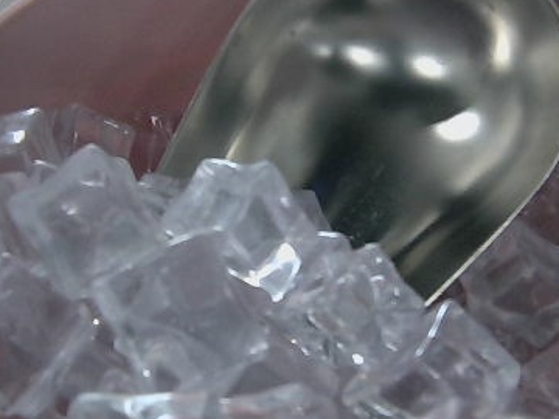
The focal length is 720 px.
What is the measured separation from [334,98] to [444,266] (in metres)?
0.060

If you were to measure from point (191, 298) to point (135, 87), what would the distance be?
0.435ft

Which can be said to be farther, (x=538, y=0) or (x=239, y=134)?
(x=239, y=134)

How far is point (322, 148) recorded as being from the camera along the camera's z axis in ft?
0.698

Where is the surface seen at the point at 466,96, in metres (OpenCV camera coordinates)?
(0.053, -0.032, 0.207)

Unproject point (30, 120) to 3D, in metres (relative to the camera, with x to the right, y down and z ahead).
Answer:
(-0.068, -0.024, 0.199)

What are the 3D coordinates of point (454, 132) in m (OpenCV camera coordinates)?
(0.050, -0.022, 0.206)

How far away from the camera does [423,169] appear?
0.674ft

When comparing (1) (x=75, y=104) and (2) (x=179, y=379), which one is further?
(1) (x=75, y=104)

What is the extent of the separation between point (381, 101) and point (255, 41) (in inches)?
1.63

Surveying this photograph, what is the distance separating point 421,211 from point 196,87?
9.7 centimetres

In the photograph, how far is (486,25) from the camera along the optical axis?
8.06 inches

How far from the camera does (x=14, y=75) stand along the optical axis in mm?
206

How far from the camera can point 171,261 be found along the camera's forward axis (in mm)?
130

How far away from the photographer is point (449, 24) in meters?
0.208

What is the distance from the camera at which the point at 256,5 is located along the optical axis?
21.3cm

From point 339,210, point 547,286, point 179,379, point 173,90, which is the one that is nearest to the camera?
point 179,379

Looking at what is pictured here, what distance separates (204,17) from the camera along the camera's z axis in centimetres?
24.6

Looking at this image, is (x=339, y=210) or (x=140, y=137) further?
(x=140, y=137)

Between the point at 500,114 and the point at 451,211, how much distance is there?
0.031 meters

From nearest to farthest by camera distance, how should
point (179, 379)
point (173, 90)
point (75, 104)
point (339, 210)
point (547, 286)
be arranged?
1. point (179, 379)
2. point (547, 286)
3. point (339, 210)
4. point (75, 104)
5. point (173, 90)

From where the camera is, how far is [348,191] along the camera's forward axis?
8.23 inches

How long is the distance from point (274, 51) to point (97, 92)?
61 millimetres
